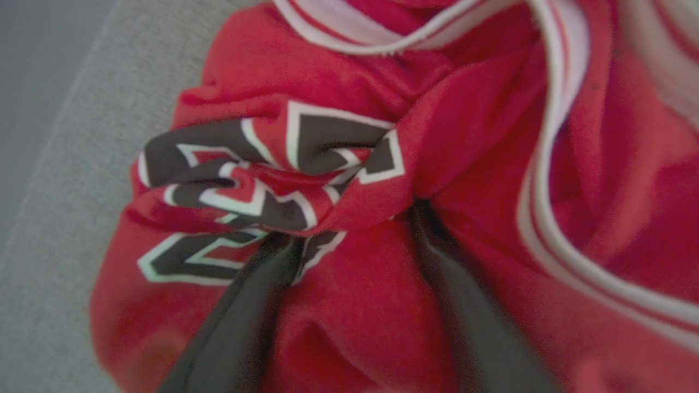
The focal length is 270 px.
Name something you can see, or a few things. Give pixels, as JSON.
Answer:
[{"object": "garment", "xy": [491, 136]}]

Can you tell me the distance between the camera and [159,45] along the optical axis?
96mm
